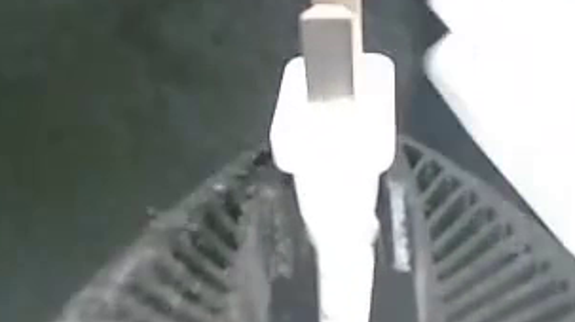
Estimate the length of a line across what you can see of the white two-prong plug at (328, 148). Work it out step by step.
Actual span ≈ 1.7 cm
Endpoints: (271, 140), (393, 158)
Span in the image = √((393 - 271)² + (158 - 140)²) = 123 px
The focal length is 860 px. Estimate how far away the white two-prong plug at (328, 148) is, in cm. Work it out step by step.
Distance from the camera = focal length × actual span / span in the image = 860 × 1.7 / 123 = 11.9 cm
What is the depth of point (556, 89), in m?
0.144
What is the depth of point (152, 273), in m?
0.096
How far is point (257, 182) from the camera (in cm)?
11.4
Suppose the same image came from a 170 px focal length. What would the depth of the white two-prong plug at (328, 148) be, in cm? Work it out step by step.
Distance from the camera = focal length × actual span / span in the image = 170 × 1.7 / 123 = 2.3 cm
